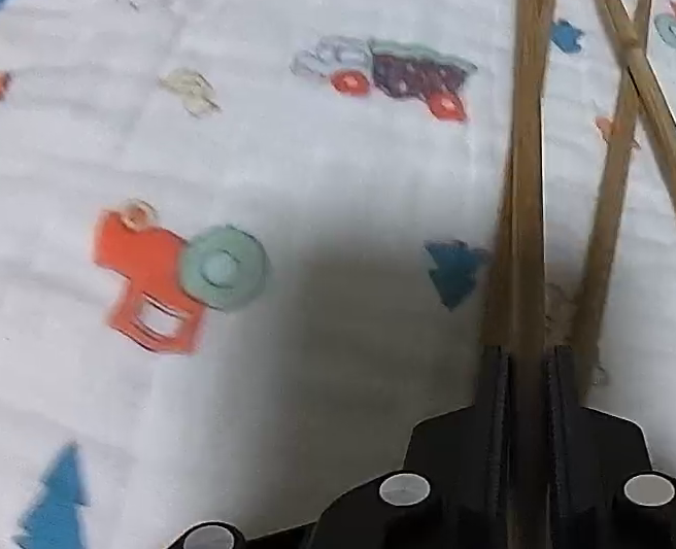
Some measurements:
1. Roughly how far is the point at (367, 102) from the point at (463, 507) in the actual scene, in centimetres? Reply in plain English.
Roughly 12.8cm.
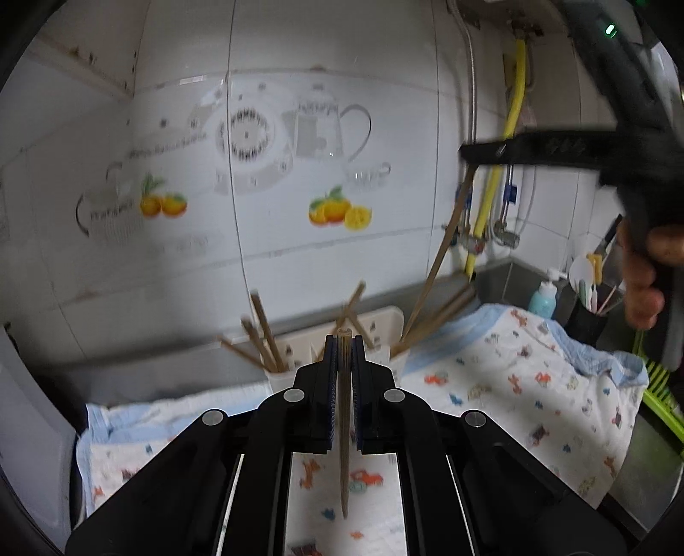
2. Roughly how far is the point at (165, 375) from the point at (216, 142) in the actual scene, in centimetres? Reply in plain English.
Roughly 34.3cm.
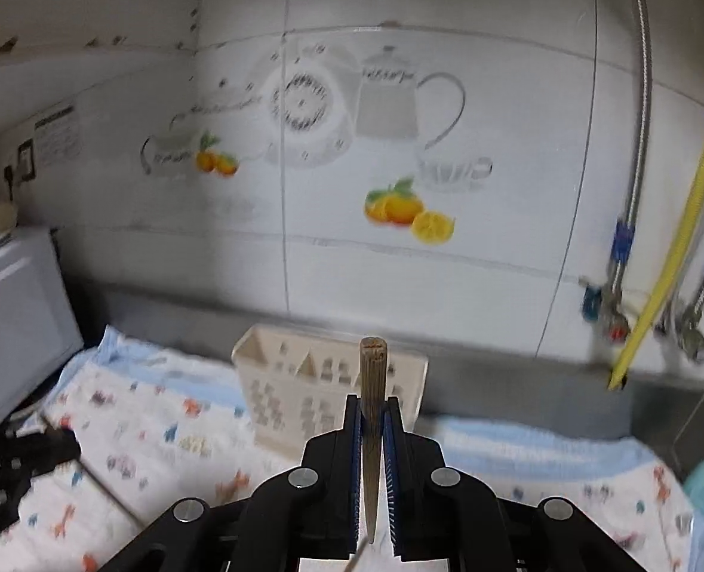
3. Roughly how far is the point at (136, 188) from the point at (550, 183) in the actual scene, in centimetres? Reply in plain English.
Roughly 55.2cm.
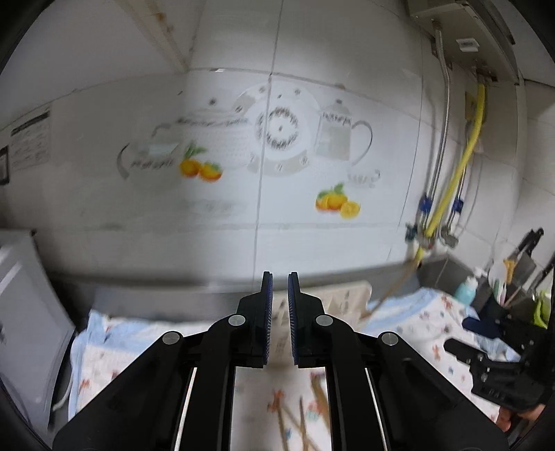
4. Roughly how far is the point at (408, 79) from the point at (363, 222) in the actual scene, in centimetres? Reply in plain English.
Roughly 33.1cm.
